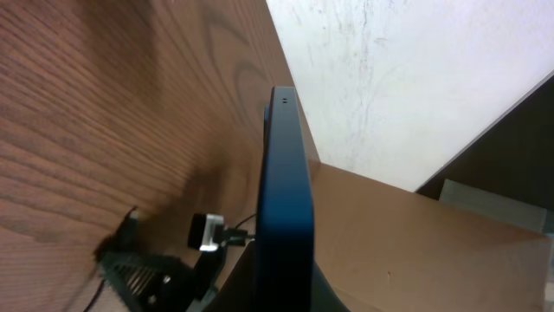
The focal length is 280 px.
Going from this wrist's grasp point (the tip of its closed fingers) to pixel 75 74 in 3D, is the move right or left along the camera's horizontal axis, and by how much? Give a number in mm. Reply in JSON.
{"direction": "left", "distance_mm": 144}

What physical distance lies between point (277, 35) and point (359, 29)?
142mm

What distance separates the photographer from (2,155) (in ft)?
0.574

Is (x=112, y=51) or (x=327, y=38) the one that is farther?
(x=327, y=38)

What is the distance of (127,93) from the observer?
24.2 cm

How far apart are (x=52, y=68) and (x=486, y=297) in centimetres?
114.0

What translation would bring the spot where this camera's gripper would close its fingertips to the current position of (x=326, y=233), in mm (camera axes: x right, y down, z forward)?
(176, 250, 939)

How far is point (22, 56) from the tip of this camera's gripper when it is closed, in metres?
0.195

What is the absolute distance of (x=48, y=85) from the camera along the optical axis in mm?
185

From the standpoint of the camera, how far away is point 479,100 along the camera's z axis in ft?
1.365

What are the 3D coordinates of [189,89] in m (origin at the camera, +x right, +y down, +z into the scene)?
(-0.100, -0.074, 0.311)

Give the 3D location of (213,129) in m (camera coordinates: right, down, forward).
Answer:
(-0.088, -0.036, 0.379)

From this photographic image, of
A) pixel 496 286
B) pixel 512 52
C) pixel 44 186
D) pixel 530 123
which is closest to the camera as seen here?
pixel 44 186

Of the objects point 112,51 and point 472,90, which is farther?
point 472,90

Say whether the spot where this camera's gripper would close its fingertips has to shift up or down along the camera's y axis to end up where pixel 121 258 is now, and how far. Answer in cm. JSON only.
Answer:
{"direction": "down", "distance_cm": 6.5}

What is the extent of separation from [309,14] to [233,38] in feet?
0.374

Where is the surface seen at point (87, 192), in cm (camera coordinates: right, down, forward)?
(-16.2, 3.1, 23.7)

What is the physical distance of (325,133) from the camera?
809 mm

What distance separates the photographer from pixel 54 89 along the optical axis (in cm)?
18.9

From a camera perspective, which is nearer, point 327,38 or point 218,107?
point 218,107

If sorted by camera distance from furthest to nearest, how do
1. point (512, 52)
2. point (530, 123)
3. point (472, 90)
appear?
point (530, 123) > point (472, 90) > point (512, 52)

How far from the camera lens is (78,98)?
0.205m

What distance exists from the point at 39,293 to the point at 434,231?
3.377 feet

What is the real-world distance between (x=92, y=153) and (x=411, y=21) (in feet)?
1.192

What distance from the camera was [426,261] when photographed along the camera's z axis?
3.032ft

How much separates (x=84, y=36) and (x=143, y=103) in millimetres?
74

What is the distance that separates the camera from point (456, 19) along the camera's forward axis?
12.04 inches
